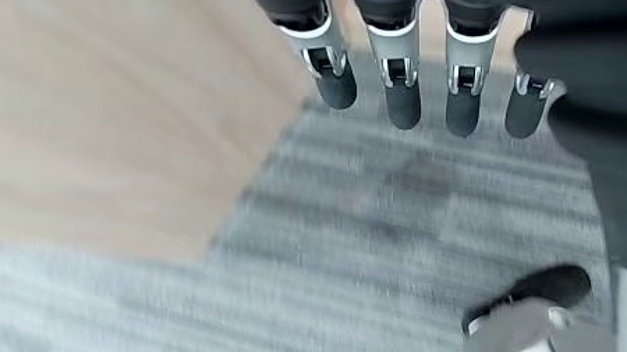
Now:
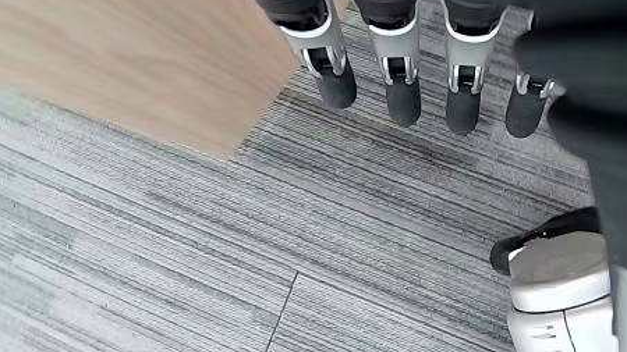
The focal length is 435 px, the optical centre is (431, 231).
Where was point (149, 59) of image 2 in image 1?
[105, 185]
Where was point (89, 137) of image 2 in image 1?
[63, 249]
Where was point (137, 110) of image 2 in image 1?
[97, 231]
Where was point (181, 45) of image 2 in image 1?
[136, 167]
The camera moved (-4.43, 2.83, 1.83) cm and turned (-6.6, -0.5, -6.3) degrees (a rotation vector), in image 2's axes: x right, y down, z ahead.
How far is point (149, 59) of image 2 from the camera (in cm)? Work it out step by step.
Same point in image 1: (105, 185)
Lens distortion: small
With the camera's turn undone = (105, 185) rotated by (6.6, 0.5, 6.3) degrees = (113, 98)
Parallax in y = 98 - 59 = 39 px
Pixels from centre = 98 - 231 = -133 px
Depth = (focal length × move down - pixels from centre × move ahead) / parallax = (435 × 2.83 - (-133) × 1.83) / 39 = (1231.05 - (-243.39)) / 39 = 1474.44 / 39 = 37.8 cm
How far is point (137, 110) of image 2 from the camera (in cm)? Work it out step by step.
Same point in image 1: (97, 231)
Lens distortion: small
With the camera's turn undone = (97, 231) rotated by (6.6, 0.5, 6.3) degrees = (104, 144)
Parallax in y = 144 - 110 = 34 px
Pixels from centre = 144 - 231 = -87 px
Depth = (focal length × move down - pixels from centre × move ahead) / parallax = (435 × 2.83 - (-87) × 1.83) / 34 = (1231.05 - (-159.21)) / 34 = 1390.26 / 34 = 40.9 cm
